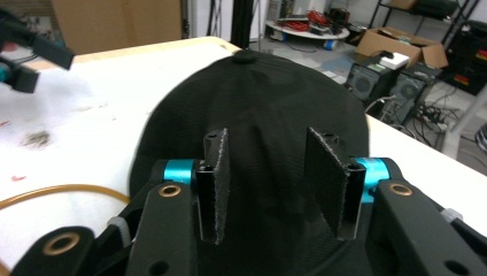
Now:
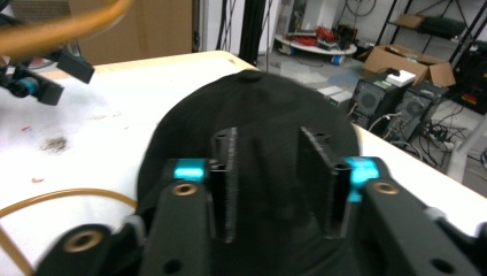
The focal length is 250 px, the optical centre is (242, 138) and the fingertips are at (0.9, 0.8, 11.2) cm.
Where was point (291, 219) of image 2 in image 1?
[298, 213]
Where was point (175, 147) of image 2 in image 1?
[167, 142]
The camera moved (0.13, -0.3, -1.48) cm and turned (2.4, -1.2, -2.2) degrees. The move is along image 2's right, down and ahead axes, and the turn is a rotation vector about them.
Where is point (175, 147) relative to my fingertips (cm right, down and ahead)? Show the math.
In image 1: (167, 142)
Lens distortion: small
Without the rotation = (167, 142) rotated by (-2.4, 1.2, 2.2) degrees = (172, 150)
Disparity in x = 172 − 175 = -3 px, too small to triangulate
Estimated depth ≈ 15.8 cm
Right of the camera = (x − centre x) × depth / focal length = (175 − 242) × 15.8 / 250 = -4.2 cm
Down from the camera = (y − centre y) × depth / focal length = (147 − 138) × 15.8 / 250 = 0.6 cm
Offset = (right, down, depth) − fingertips = (-4.2, 0.6, 15.8) − (0.9, 0.8, 11.2) = (-5.1, -0.2, 4.6) cm
Between the fingers? no
